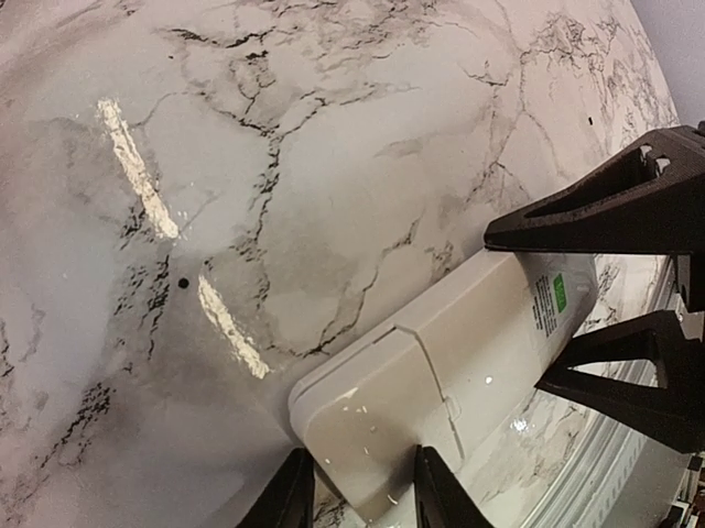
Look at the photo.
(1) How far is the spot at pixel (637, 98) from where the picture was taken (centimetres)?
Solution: Somewhere near 25.6 centimetres.
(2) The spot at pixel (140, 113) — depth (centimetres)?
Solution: Depth: 7.8 centimetres.
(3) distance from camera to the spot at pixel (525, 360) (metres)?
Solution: Its depth is about 0.117 metres.
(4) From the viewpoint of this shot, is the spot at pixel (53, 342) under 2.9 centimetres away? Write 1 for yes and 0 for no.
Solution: 0
